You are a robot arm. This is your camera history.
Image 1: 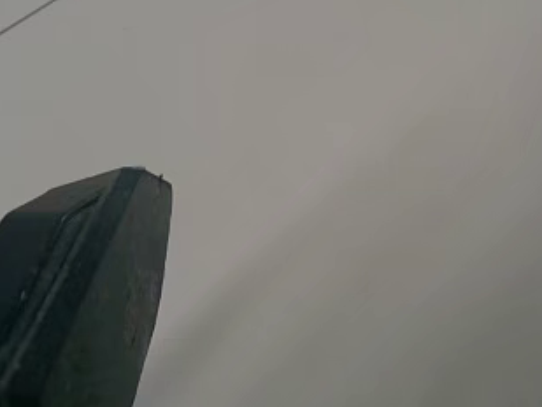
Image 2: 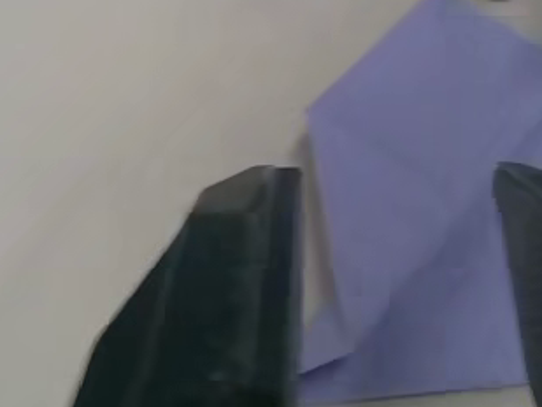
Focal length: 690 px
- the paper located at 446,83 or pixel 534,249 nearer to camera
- pixel 534,249
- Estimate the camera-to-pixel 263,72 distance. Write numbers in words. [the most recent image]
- two hundred eighteen millimetres
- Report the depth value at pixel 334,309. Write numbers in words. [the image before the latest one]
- one hundred sixty-seven millimetres
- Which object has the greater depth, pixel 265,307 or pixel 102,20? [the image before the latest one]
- pixel 102,20
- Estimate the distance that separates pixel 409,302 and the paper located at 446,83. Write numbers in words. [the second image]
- seventy-two millimetres
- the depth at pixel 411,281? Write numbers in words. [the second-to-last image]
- one hundred sixty-seven millimetres
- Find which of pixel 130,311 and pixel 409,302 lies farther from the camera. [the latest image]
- pixel 409,302
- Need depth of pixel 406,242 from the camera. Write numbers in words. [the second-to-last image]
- one hundred seventy-four millimetres
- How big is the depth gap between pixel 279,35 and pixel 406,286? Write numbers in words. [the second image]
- fifty-two millimetres
